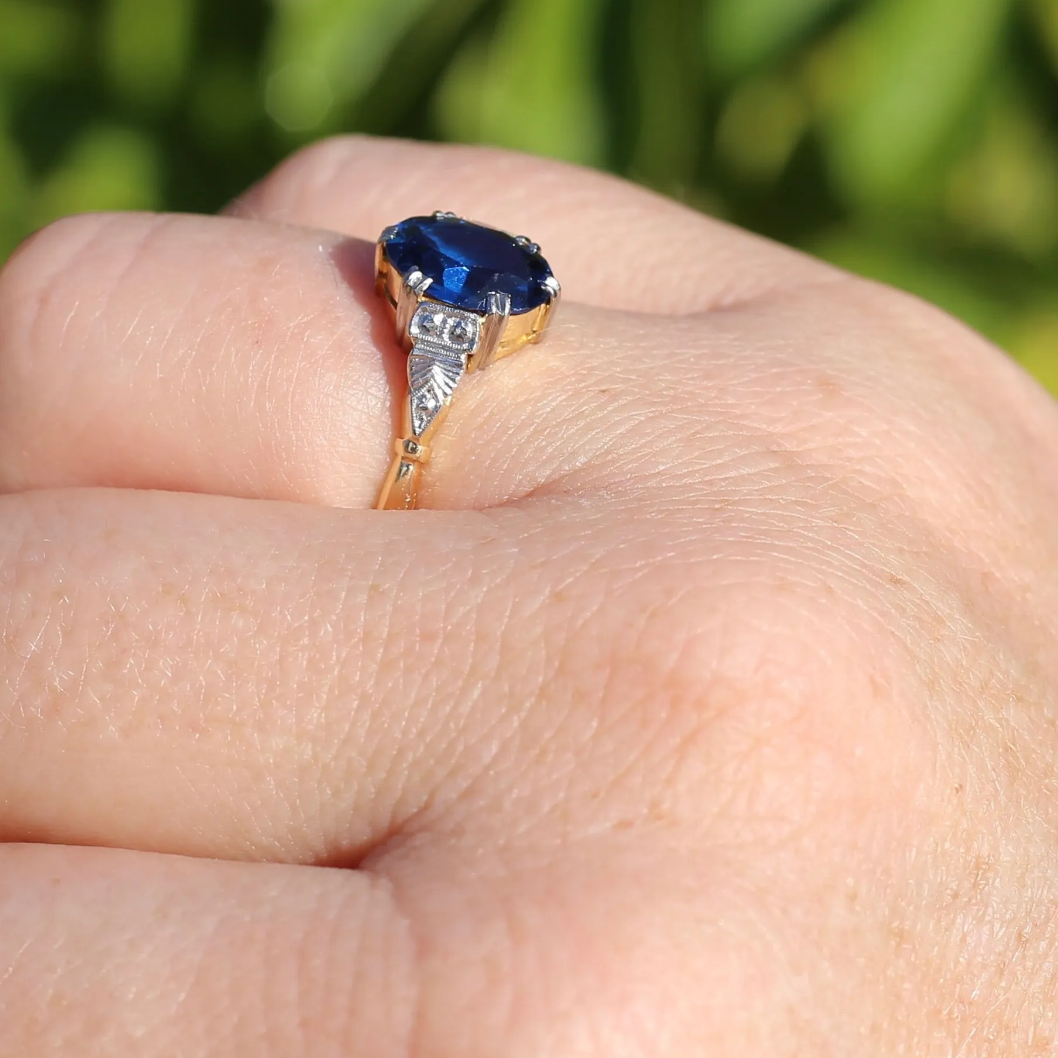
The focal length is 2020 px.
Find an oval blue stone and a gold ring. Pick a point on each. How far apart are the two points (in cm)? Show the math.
Oval blue stone: at (467, 262), depth ≈ 11.5 cm
Gold ring: at (454, 321), depth ≈ 11.4 cm
Difference in the image plane ≈ 0.4 cm
Depth difference = 11.5 - 11.4 = 0.1 cm
Distance = sqrt(difference in the image plane^2 + depth difference^2) = sqrt(0.4^2 + 0.1^2) = 0.4 cm
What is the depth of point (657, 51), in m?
0.147
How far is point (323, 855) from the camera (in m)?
0.102
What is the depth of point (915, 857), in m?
0.101
